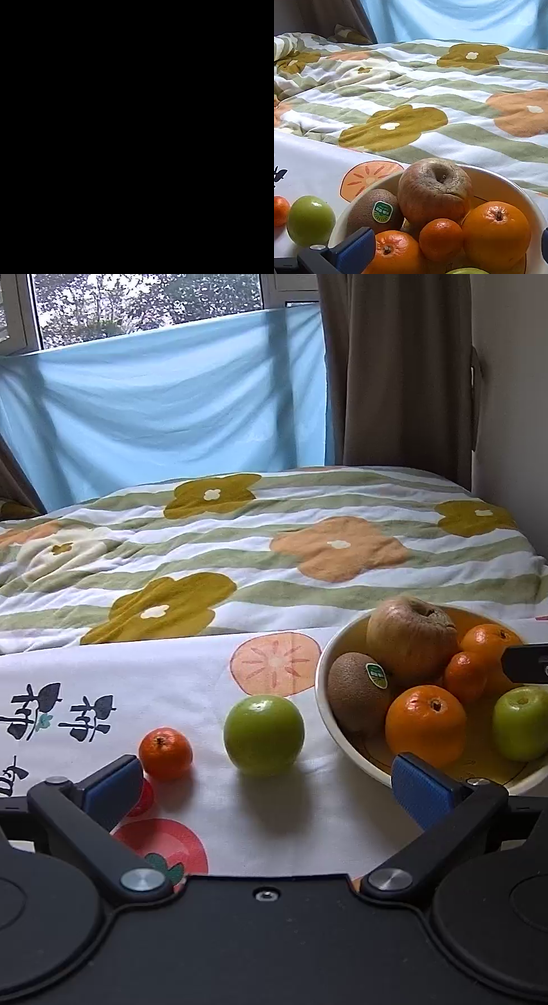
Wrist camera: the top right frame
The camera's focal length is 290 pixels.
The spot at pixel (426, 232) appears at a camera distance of 8.7 inches.
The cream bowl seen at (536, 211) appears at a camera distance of 9.2 inches.
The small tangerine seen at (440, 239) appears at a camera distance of 8.3 inches.
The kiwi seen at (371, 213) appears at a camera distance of 10.1 inches.
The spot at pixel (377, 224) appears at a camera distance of 9.9 inches.
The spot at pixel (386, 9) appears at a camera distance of 65.0 inches.
